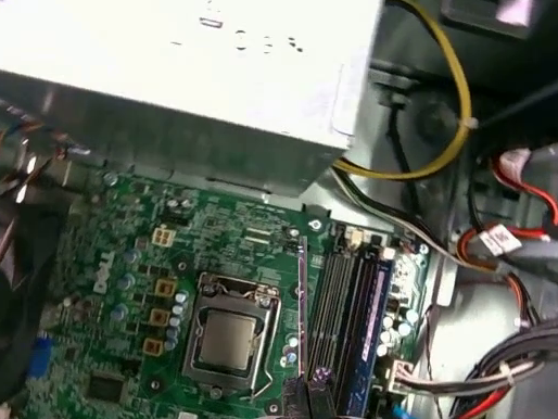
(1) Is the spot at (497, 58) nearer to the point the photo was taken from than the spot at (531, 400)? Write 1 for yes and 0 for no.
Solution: 1
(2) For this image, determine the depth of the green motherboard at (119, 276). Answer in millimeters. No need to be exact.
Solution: Roughly 265 millimetres
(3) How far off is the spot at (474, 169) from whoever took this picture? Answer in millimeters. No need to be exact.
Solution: Roughly 227 millimetres
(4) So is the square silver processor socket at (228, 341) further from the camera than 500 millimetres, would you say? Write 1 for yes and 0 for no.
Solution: 0
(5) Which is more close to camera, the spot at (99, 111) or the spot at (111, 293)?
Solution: The spot at (99, 111)
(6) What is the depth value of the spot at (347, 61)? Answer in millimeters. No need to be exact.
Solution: Roughly 138 millimetres
